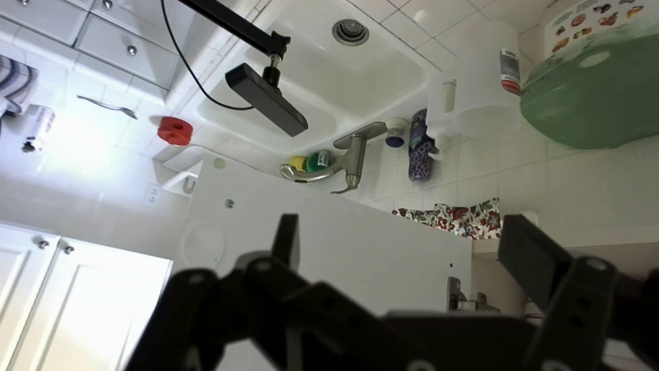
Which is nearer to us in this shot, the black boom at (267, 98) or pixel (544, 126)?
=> black boom at (267, 98)
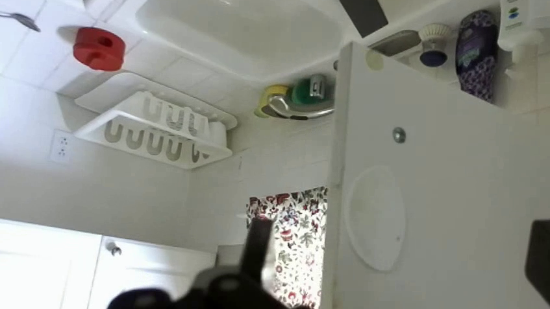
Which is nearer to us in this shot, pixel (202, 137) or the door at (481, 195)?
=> door at (481, 195)
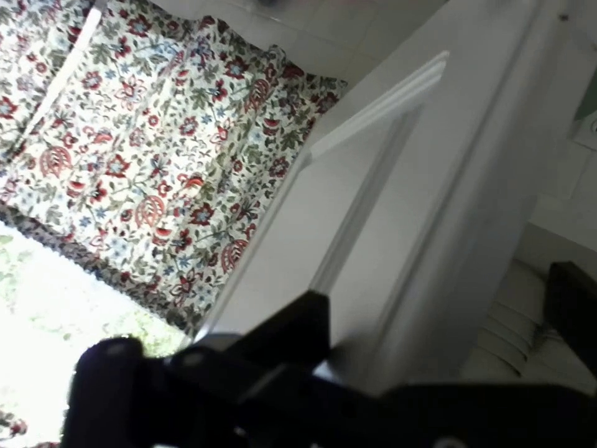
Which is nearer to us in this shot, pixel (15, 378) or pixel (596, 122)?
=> pixel (596, 122)
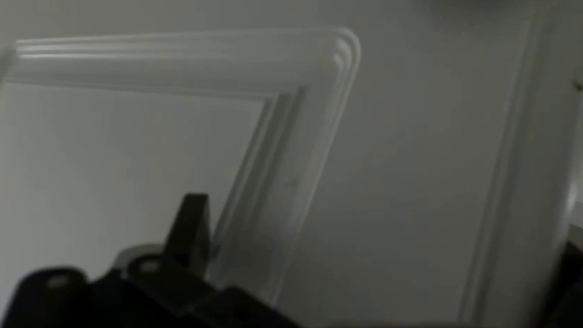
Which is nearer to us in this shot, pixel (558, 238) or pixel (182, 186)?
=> pixel (558, 238)
